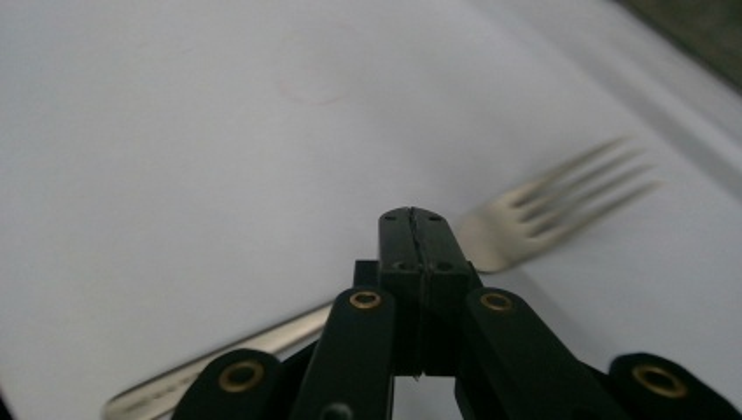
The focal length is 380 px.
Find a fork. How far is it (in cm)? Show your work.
Position in the image: (532, 217)
Edge pixels: (540, 176), (571, 237)
Apparent size = sqrt((571 - 540)^2 + (237 - 176)^2) = 68 px
True size ≈ 2.3 cm
Distance = focal length * true size / apparent size = 380 * 2.3 / 68 = 12.9 cm
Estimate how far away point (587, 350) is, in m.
0.120
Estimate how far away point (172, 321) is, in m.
0.136
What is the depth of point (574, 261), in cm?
12.7
